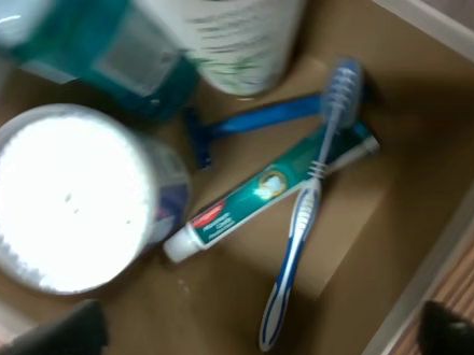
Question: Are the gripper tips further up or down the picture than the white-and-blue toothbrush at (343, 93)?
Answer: The gripper tips are further down in the picture.

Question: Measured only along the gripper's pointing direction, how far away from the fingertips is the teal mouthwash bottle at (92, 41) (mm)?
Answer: 57 mm.

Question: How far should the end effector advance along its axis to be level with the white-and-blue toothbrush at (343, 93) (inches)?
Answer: The white-and-blue toothbrush at (343, 93): 4.8 in.

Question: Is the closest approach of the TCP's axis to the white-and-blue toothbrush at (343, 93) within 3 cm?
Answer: nope

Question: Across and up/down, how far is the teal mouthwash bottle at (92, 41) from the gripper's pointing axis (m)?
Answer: The sideways and vertical offset from the gripper's axis to the teal mouthwash bottle at (92, 41) is 0.057 m left and 0.067 m up.

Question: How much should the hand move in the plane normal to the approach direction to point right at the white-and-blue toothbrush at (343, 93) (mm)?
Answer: It's 43 mm right and 39 mm up in the gripper's frame.

